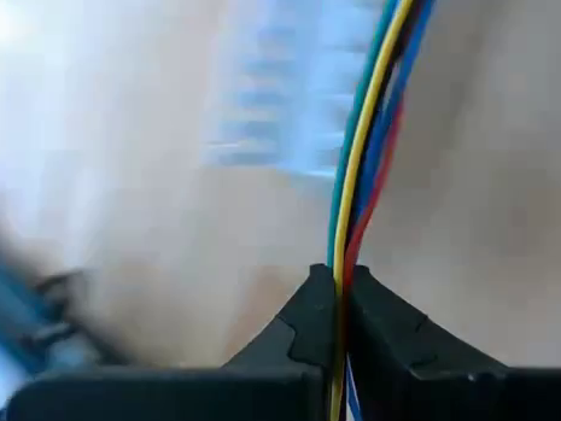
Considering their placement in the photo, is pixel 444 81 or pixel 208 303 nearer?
pixel 444 81

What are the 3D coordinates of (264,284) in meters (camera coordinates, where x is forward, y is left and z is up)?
(0.220, 0.009, -0.041)

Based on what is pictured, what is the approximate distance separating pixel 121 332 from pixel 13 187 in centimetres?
16.7

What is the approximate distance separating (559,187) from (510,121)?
3.1cm

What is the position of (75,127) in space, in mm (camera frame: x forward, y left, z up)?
(293, 150, 61)

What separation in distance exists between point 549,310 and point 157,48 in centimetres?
24.8

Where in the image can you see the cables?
(363, 127)

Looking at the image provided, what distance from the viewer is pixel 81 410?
3.6 cm

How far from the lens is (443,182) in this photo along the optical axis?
0.165 meters

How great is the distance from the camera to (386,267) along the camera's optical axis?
0.182 meters

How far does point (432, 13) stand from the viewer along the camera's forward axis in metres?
0.160

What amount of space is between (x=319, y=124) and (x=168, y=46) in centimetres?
11.3

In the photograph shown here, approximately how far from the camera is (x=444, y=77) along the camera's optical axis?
160 mm

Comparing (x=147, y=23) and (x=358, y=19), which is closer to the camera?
(x=358, y=19)

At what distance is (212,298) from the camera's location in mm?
241

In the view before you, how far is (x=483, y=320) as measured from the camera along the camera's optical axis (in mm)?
163

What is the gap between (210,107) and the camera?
0.743 feet

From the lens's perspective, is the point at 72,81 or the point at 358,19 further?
the point at 72,81
